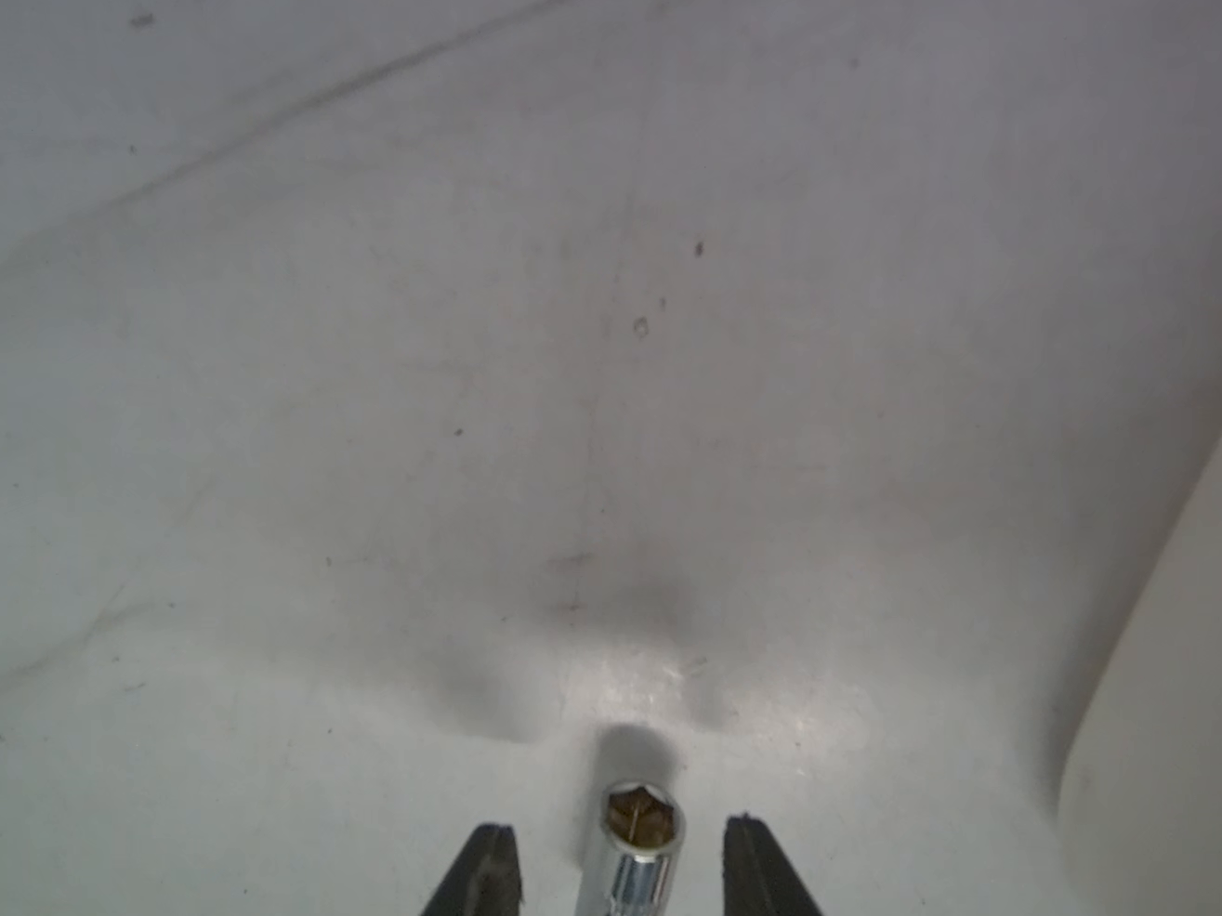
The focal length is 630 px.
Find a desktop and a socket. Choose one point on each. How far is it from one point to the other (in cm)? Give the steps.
Desktop: pixel (163, 512), depth ≈ 9.5 cm
Socket: pixel (627, 896), depth ≈ 10.6 cm
Difference in the image plane ≈ 9.4 cm
Depth difference = 10.6 - 9.5 = 1.1 cm
Straight-line distance = √(difference in the image plane² + depth difference²) = √(9.4² + 1.1²) = 9.5 cm
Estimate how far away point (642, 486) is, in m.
0.094
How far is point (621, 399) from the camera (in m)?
0.090
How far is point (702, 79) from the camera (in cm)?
7.7
